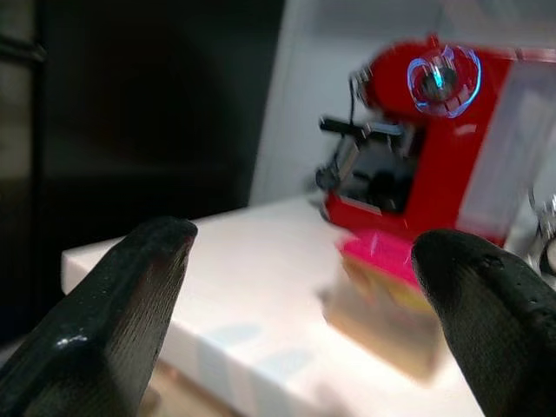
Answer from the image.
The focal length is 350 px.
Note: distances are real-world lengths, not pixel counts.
What distance separates pixel (188, 334) from pixel (494, 174)?
40.4 cm

Find the depth of pixel (51, 65).
37.0 cm

Please report the distance between the lens and pixel (467, 86).
42.9 cm

Which of these is closer to the viewer: pixel (494, 174) or pixel (175, 274)?
Pixel (175, 274)

